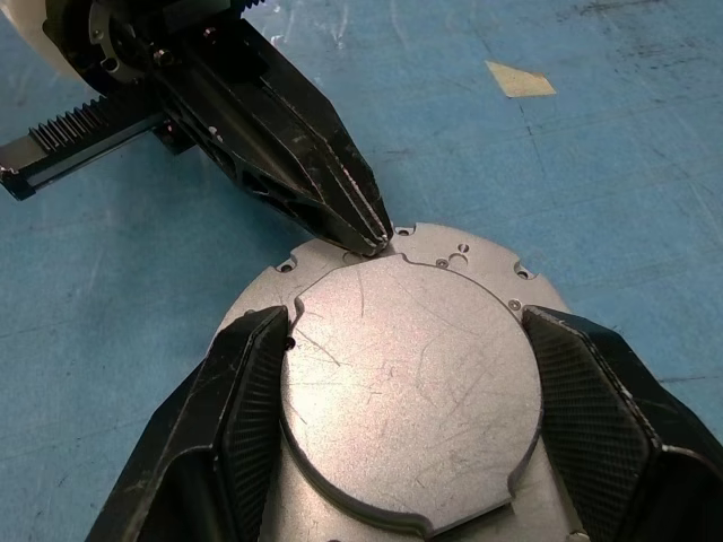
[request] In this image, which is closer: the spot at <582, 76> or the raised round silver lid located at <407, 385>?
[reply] the raised round silver lid located at <407, 385>
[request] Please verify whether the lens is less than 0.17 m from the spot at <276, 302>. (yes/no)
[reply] yes
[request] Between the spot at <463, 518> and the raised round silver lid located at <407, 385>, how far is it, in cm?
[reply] 2.4 cm
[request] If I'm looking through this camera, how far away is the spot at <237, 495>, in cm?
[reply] 6.6 cm
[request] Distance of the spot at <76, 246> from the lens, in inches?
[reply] 6.1 in
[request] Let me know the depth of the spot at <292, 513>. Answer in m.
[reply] 0.079 m
